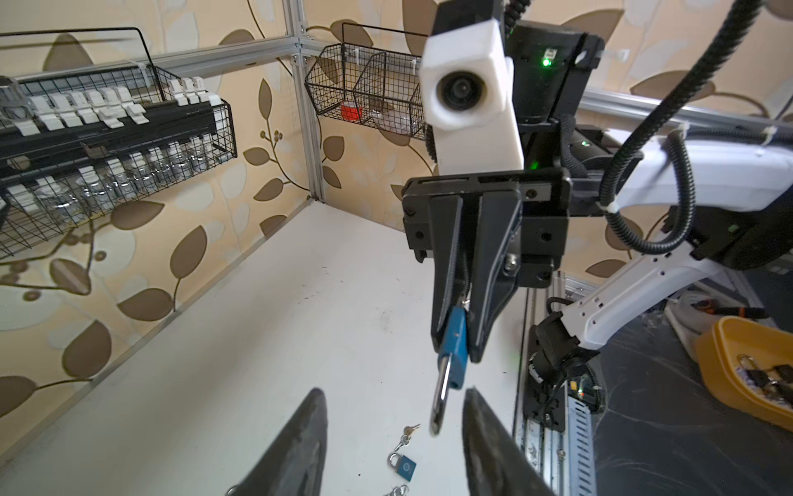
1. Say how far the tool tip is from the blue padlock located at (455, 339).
4.0 centimeters
